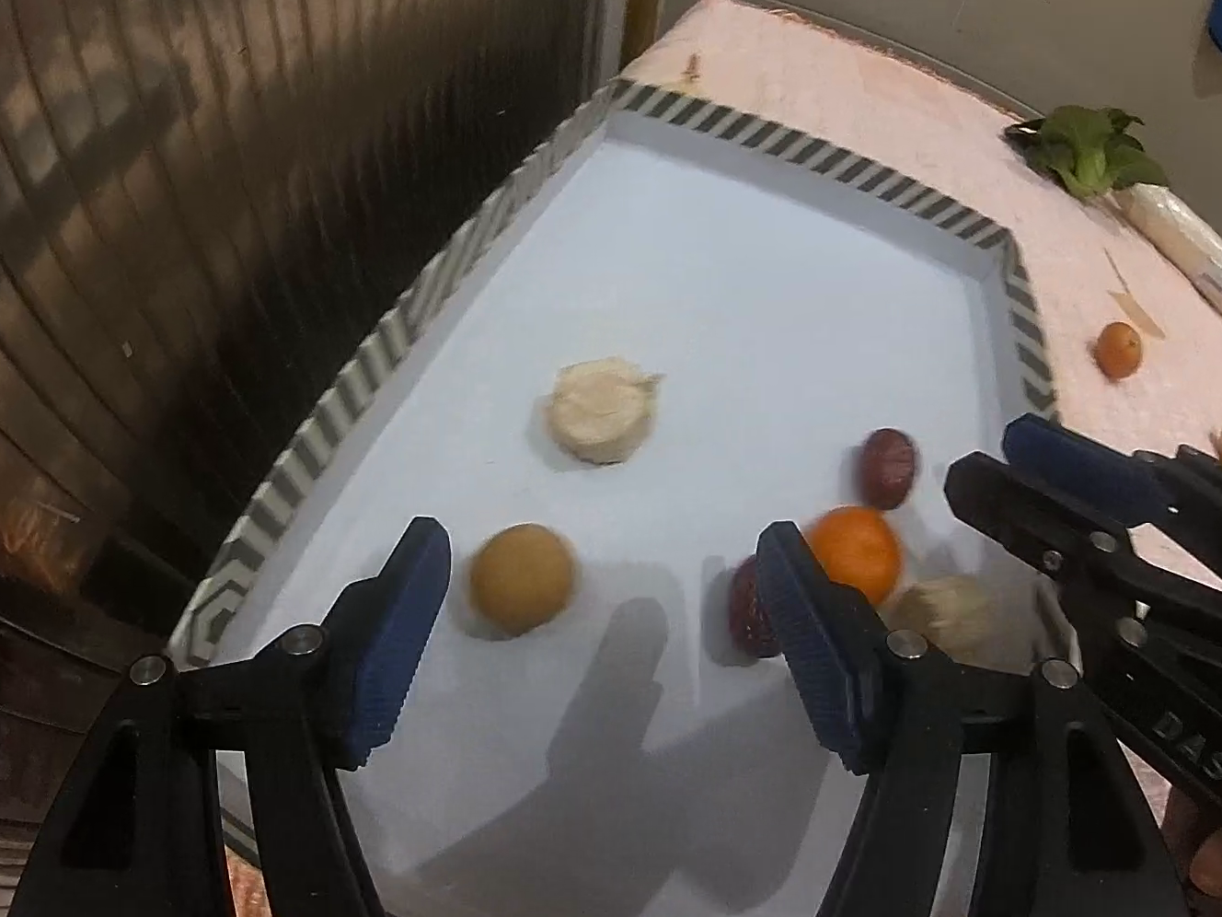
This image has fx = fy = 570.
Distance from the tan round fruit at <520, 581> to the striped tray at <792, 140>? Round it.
~24 centimeters

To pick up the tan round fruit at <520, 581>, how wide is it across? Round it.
Around 3 centimeters across.

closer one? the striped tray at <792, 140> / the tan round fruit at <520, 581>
The closer one is the tan round fruit.

